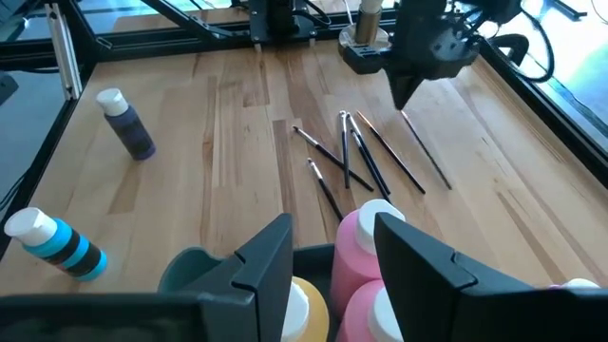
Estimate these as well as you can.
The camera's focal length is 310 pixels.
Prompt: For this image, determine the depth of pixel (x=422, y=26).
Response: 358 mm.

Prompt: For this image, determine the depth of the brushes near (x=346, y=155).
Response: 417 mm.

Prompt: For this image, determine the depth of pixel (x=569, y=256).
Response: 330 mm.

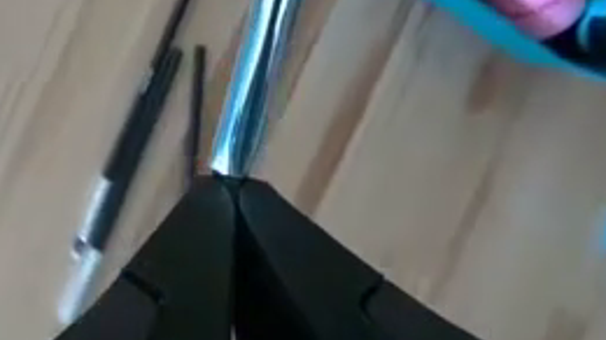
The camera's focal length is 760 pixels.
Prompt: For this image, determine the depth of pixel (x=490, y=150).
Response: 464 mm.

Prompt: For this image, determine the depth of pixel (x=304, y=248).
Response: 85 mm.

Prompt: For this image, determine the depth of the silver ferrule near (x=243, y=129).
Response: 113 mm.

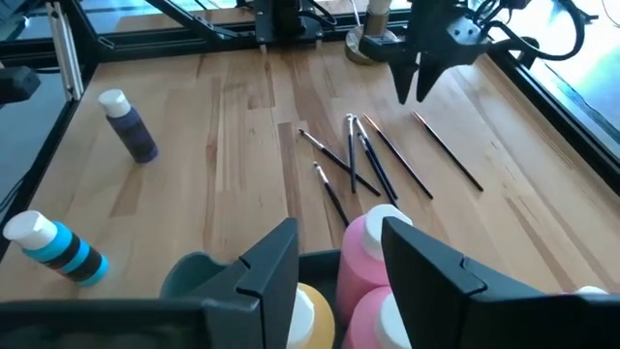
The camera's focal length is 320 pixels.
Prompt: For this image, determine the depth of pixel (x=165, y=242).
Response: 351 mm.

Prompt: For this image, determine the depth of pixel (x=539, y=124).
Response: 464 mm.

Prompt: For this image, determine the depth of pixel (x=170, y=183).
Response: 402 mm.

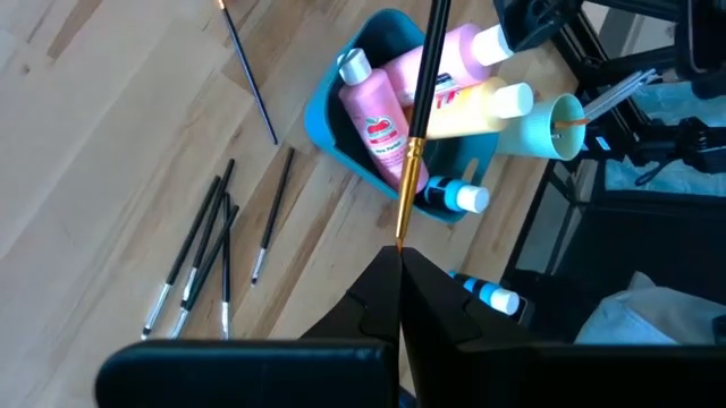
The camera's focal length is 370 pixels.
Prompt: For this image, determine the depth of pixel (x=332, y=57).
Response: 392 mm.

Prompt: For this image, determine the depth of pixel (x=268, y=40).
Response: 353 mm.

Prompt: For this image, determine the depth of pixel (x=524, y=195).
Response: 593 mm.

